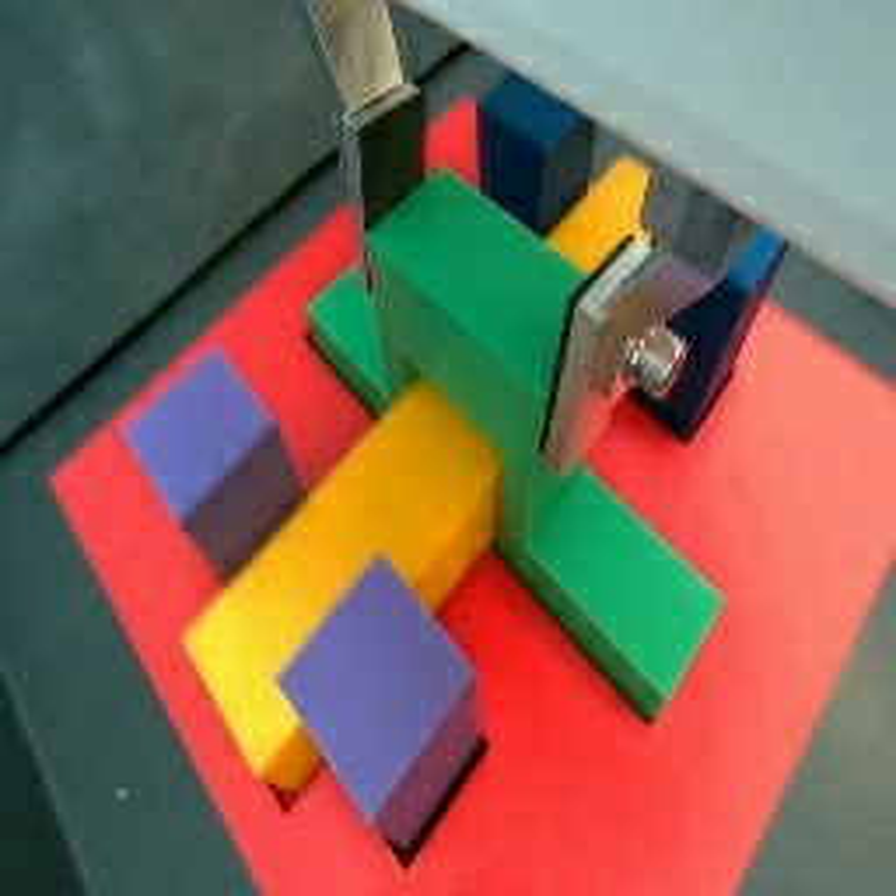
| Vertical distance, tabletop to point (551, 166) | 10.2 cm. |
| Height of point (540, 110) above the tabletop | 10.9 cm. |
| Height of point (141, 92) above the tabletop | 6.2 cm. |
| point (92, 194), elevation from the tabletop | 4.7 cm. |
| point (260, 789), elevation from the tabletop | 5.4 cm. |
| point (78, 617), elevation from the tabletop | 0.0 cm. |
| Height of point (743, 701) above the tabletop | 5.3 cm. |
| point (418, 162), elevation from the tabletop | 12.4 cm. |
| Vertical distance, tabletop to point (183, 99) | 5.3 cm. |
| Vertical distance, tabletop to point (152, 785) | 0.0 cm. |
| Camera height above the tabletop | 21.9 cm. |
